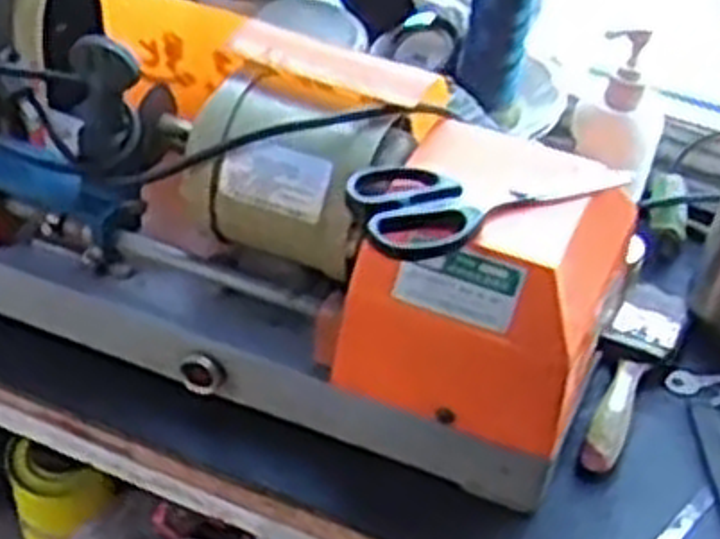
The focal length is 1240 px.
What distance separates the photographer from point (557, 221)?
0.663m

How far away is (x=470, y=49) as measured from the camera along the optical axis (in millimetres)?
815

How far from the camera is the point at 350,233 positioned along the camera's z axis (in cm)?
69.3

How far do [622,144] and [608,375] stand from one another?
15.6cm

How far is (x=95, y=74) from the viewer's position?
2.306ft

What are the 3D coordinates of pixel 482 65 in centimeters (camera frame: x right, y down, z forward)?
(8.0, -13.1, 82.2)

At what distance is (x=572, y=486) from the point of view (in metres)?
0.720

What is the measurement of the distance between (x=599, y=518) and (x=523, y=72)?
31.7 cm

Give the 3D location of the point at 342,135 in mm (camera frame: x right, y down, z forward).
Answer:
(-9, -73, 697)

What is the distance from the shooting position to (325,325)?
707 mm

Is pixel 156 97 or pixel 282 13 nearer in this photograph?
pixel 156 97

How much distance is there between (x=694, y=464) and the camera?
73.0 cm

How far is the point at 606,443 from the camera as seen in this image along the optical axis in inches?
28.85

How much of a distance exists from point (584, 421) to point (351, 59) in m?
0.258

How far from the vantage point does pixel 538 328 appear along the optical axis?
64.5 cm

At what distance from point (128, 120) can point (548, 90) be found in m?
0.297

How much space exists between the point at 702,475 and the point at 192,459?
303 mm

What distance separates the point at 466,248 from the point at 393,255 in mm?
39

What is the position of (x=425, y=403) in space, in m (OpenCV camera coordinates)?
(0.037, 0.076, 0.692)
